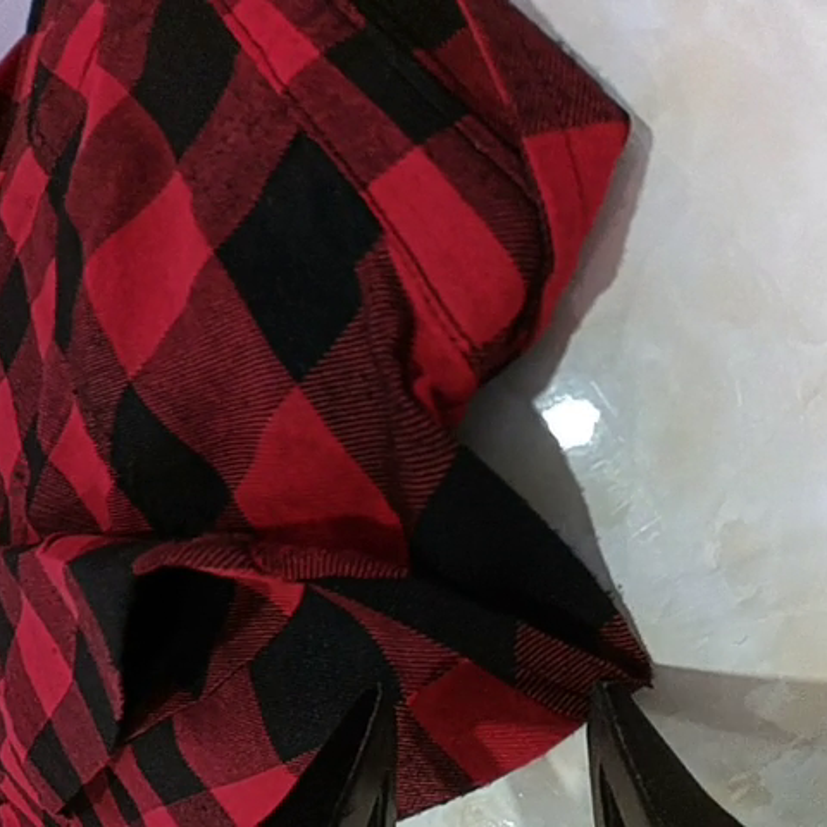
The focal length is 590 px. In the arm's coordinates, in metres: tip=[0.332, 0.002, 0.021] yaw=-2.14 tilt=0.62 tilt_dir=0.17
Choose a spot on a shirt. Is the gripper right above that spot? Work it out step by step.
Shirt: at (502, 671)
Where the gripper would land: (494, 711)
Error right in the image ≈ 0.001 m
Error up in the image ≈ 0.008 m
Image right, in the arm's axes = (cos(yaw), sin(yaw)) = (cos(-2.14), sin(-2.14)) = (-0.539, -0.842)
Image up, in the arm's axes = (-sin(yaw), cos(yaw)) = (0.842, -0.539)
Move = error right × image right + error up × image up = 0.001 × (-0.539, -0.842) + 0.008 × (0.842, -0.539) = (0.006, -0.005) m
Goal = tip + move = (0.332, 0.002) + (0.006, -0.005) = (0.338, -0.003) m
Length of the move = √(0.006² + (-0.005)²) = 0.008 m
Lined up (within 0.02 m)? 0.008 < 0.02, so yes
